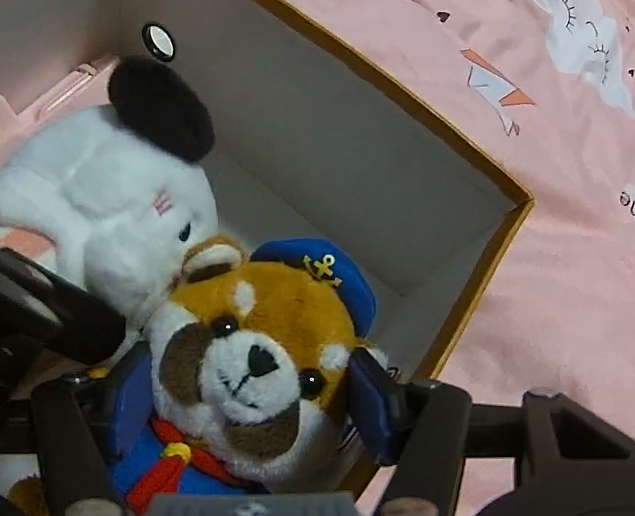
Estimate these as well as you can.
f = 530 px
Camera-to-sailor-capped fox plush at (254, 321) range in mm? 138 mm.
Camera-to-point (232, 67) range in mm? 243 mm.
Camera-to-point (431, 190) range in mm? 226 mm.
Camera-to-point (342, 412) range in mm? 137 mm.
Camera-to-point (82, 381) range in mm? 101 mm.
